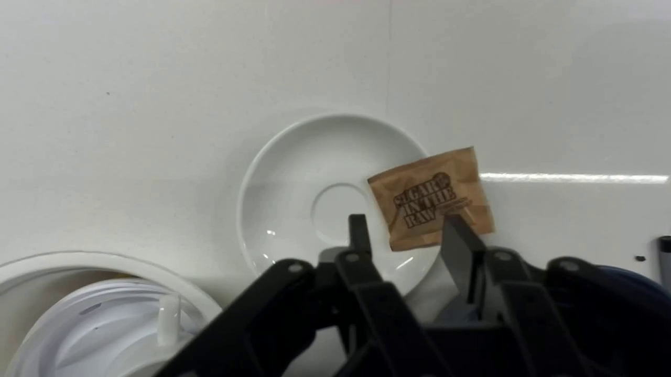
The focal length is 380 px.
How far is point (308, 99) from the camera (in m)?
0.23
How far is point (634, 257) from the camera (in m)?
0.27
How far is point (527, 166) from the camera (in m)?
0.25
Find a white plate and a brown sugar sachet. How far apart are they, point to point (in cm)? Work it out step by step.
White plate: at (293, 173), depth ≈ 22.9 cm
Brown sugar sachet: at (435, 198), depth ≈ 23.5 cm
Gap across the image ≈ 8.8 cm
Depth gap = 23.5 - 22.9 = 0.6 cm
Straight-line distance = √(gap across the image² + depth gap²) = √(8.8² + 0.6²) = 8.8 cm
